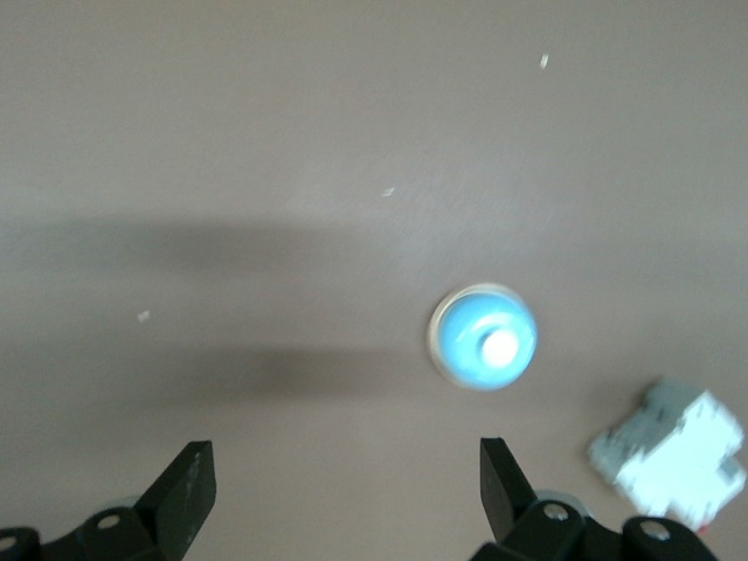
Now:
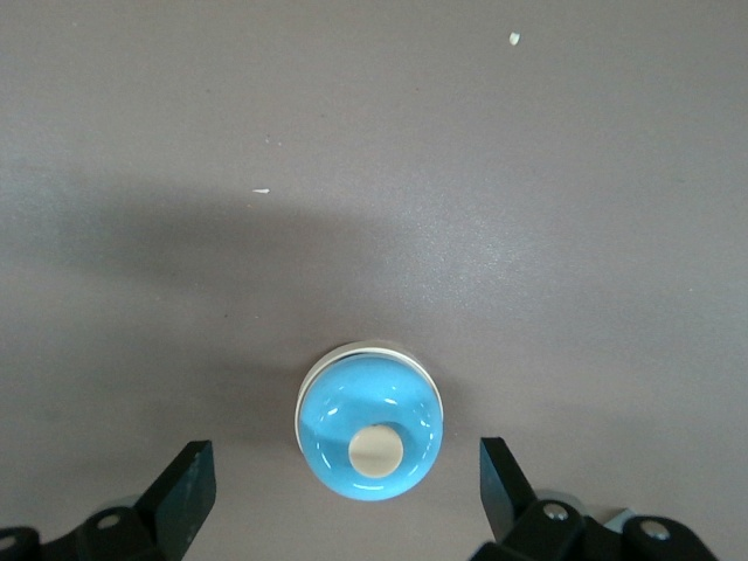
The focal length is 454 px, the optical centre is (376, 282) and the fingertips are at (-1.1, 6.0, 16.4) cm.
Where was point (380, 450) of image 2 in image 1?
[503, 347]
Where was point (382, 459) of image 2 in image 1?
[504, 354]
